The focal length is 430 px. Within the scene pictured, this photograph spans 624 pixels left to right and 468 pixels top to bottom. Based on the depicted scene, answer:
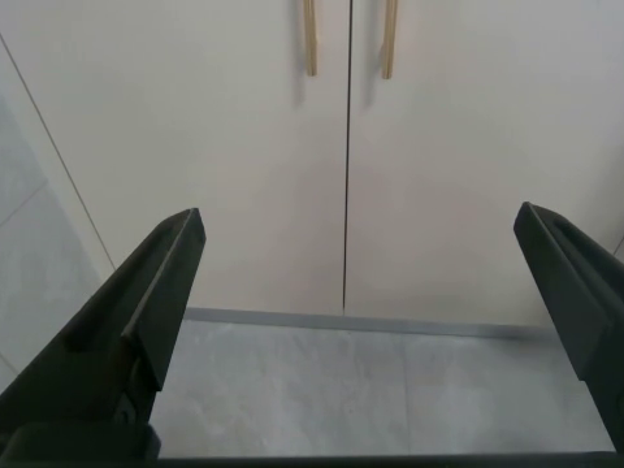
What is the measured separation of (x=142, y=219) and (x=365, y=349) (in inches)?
18.88

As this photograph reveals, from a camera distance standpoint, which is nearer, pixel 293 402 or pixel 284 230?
pixel 284 230

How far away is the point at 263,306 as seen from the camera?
75.7 cm

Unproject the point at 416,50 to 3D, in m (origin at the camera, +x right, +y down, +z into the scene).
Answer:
(0.107, -0.190, 0.432)

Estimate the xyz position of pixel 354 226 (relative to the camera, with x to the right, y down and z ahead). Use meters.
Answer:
(0.060, -0.011, 0.609)

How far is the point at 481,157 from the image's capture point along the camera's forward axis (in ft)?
1.680

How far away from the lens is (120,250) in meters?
0.689

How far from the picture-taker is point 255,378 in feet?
2.590

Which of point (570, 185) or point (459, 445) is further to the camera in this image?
point (459, 445)

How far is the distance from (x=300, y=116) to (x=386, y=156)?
0.117m

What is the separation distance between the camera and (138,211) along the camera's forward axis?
626mm

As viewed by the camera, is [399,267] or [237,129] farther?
[399,267]

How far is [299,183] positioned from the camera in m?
0.564

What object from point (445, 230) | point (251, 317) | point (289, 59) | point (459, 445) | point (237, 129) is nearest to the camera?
point (289, 59)

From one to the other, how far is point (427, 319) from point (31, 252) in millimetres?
627

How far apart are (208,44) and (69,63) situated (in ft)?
0.549

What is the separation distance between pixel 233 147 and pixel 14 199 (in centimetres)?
30.3

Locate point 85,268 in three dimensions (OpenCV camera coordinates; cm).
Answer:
(-37.6, 5.7, 70.7)

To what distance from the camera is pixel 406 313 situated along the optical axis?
2.421 feet

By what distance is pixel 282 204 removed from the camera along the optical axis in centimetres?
59.1

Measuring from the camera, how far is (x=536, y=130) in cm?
48.0

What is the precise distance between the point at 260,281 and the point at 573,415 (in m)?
0.598

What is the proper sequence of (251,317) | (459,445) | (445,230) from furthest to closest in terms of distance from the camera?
(251,317) → (459,445) → (445,230)
